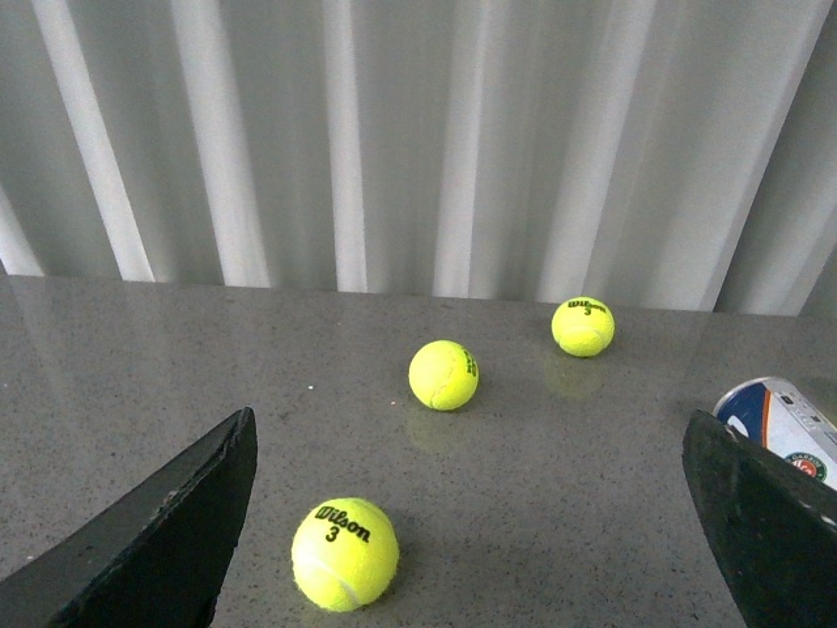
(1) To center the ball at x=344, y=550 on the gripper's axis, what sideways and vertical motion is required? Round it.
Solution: left: 0.05 meters / down: 0.20 meters
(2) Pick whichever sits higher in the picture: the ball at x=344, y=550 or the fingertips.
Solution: the fingertips
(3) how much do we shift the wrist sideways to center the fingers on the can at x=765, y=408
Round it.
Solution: right: 0.22 meters
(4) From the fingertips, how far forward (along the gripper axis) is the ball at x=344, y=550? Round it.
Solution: 0.12 meters
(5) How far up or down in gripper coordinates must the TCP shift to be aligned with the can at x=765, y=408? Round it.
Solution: down: 0.15 meters
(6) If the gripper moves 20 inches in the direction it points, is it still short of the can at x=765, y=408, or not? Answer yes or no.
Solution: no
